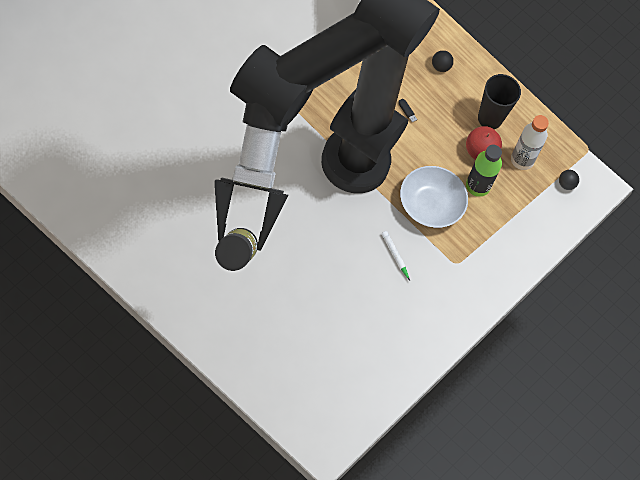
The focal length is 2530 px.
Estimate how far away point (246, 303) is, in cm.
468.3
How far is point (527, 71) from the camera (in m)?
5.729
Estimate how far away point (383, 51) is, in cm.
431.4
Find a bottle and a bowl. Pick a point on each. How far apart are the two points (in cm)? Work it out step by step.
Bottle: at (236, 249), depth ≈ 425.4 cm
Bowl: at (434, 196), depth ≈ 484.1 cm
Offset across the image ≈ 37.3 cm
Depth offset = 484.1 - 425.4 = 58.7 cm
Total distance = √(offset across the image² + depth offset²) = √(37.3² + 58.7²) = 69.5 cm
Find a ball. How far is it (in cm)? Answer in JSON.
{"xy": [442, 61], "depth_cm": 493.5}
